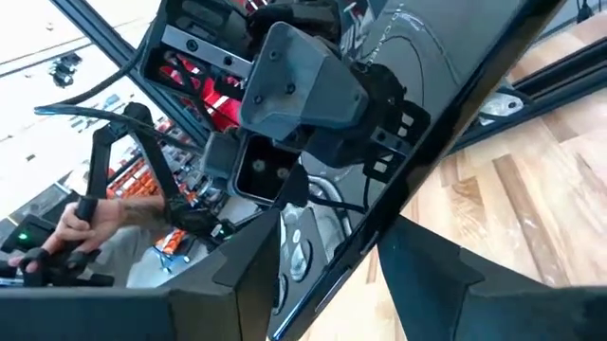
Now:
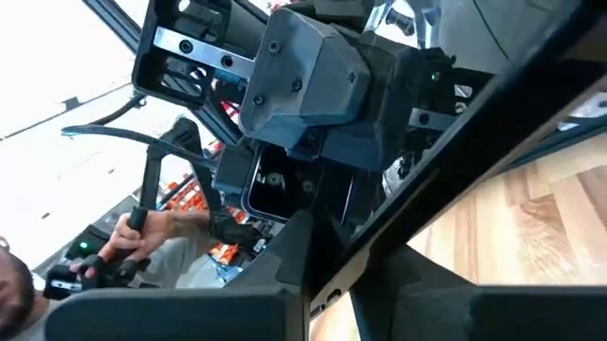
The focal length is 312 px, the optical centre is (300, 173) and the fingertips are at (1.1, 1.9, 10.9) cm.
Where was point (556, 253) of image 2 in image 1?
[475, 222]
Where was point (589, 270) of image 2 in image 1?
[499, 234]
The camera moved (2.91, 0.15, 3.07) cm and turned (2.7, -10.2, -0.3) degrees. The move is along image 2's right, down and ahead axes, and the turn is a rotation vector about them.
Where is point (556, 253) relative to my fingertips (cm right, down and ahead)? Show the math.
Match in image 1: (475, 222)
Lens distortion: small
Without the rotation = (475, 222) rotated by (-2.7, 10.2, 0.3) degrees = (559, 246)
Disparity in y = 246 - 253 = -7 px, too small to triangulate
Estimated depth ≈ 25.7 cm
Right of the camera ≈ 21.3 cm
Down from the camera ≈ 6.7 cm
From the fingertips = (right, down, depth) - fingertips = (21.3, 6.7, 25.7) - (1.1, 1.9, 10.9) = (20.2, 4.8, 14.8) cm
Would the fingertips close on that exact spot? no
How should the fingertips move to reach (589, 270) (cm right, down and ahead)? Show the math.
Match in image 1: (499, 234)
Lens distortion: small
Without the rotation = (499, 234) rotated by (-2.7, 10.2, 0.3) degrees = (591, 261)
Disparity in y = 261 - 270 = -9 px, too small to triangulate
Estimated depth ≈ 23.0 cm
Right of the camera ≈ 21.5 cm
Down from the camera ≈ 7.2 cm
From the fingertips = (right, down, depth) - fingertips = (21.5, 7.2, 23.0) - (1.1, 1.9, 10.9) = (20.4, 5.3, 12.1) cm
Would the fingertips close on that exact spot? no
